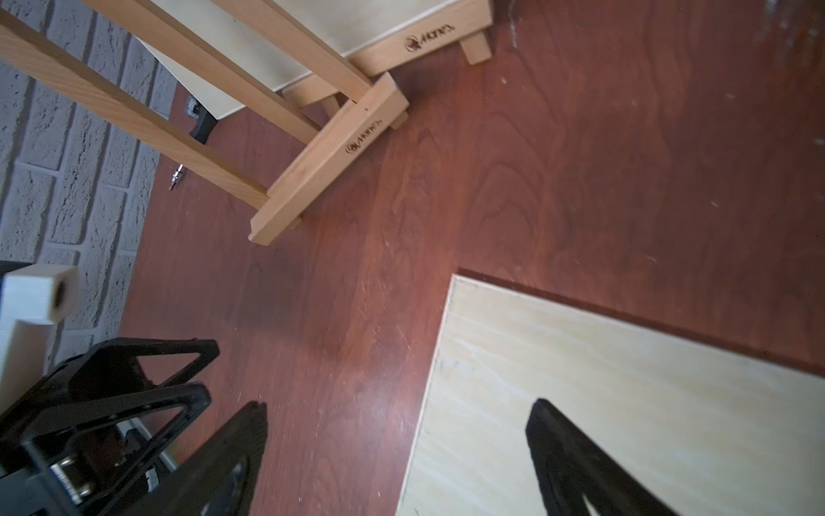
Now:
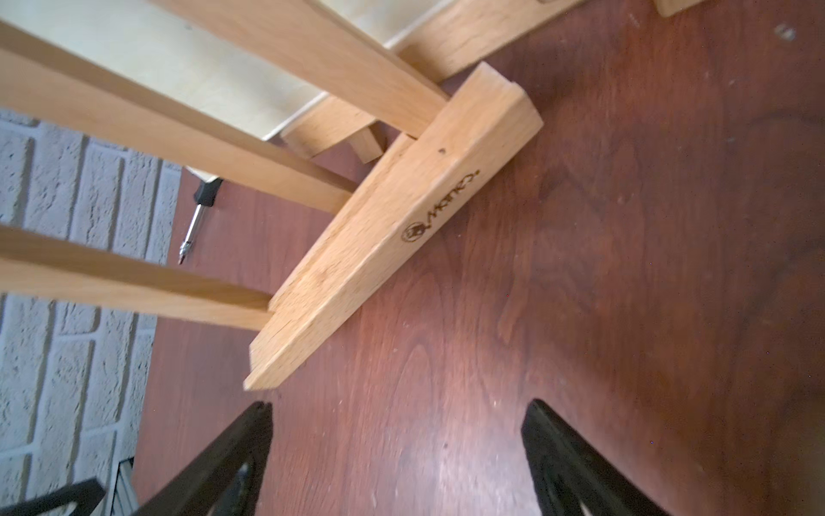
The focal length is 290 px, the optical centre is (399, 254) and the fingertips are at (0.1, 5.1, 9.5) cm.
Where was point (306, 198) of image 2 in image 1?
[295, 131]
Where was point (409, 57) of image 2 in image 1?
[354, 63]
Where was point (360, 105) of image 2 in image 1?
[329, 82]
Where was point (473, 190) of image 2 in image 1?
[380, 130]
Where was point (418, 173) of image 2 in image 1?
[354, 118]
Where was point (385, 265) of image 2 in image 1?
[336, 166]
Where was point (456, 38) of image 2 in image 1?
[375, 58]
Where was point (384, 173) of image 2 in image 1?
[339, 118]
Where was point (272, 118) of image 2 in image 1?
[277, 80]
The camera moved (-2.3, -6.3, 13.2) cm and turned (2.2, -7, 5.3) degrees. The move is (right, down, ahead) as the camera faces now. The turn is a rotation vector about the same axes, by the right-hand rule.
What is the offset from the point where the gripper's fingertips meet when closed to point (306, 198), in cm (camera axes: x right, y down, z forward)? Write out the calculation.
Same point in image 1: (295, 131)
Lens distortion: small, but non-square pixels can throw off triangulation
Depth by eye ~ 15.0 cm
Right of the camera ~ -4.8 cm
Down from the camera ~ -2.7 cm
Offset = (right, down, depth) - fingertips = (-4.8, -2.7, 15.0) - (0.1, 5.1, 9.5) = (-4.9, -7.8, 5.5) cm
Is that point where the fingertips would close? no
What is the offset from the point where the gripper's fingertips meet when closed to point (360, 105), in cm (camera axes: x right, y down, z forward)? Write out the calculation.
Same point in image 1: (329, 82)
Lens distortion: small
Without the rotation = (329, 82) rotated by (-2.2, 7, -5.3) degrees = (352, 106)
Shift in x = 352 - 360 = -8 px, too small to triangulate
Depth by eye ~ 10.2 cm
Right of the camera ~ -1.4 cm
Down from the camera ~ -4.9 cm
Offset = (right, down, depth) - fingertips = (-1.4, -4.9, 10.2) - (0.1, 5.1, 9.5) = (-1.5, -10.0, 0.7) cm
Is that point where the fingertips would close? no
